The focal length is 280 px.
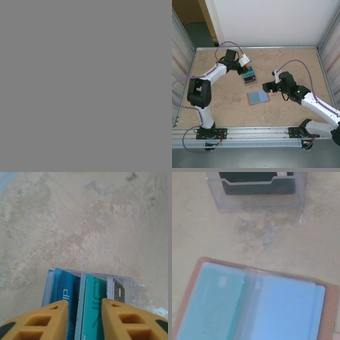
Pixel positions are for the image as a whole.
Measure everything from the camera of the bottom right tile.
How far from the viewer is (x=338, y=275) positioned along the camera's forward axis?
0.923ft

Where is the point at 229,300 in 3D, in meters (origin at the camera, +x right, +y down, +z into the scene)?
(-0.028, 0.045, 0.300)

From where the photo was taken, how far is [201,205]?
0.361m

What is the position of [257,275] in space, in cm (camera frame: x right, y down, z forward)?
(0.2, 2.0, 30.6)

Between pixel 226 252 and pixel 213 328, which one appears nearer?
pixel 213 328

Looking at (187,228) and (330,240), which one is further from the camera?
(187,228)

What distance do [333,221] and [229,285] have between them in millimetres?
131

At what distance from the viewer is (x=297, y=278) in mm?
294

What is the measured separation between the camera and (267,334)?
0.909 ft

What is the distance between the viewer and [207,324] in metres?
0.299

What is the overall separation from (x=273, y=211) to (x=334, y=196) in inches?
2.80

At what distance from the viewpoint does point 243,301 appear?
0.971 feet

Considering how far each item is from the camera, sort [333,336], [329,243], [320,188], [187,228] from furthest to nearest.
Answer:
[187,228] → [320,188] → [329,243] → [333,336]

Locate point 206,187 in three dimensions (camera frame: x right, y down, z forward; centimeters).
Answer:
(-6.5, -9.1, 36.7)

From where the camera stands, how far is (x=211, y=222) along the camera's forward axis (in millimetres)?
347

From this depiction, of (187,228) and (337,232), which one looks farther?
(187,228)

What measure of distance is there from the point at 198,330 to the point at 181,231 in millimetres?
125

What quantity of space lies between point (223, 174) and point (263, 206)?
0.060m

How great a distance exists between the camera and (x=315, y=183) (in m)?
0.321

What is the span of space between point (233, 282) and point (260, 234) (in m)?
0.062

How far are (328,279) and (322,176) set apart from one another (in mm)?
121

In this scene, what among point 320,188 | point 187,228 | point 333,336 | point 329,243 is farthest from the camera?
point 187,228

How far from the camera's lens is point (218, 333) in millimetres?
292
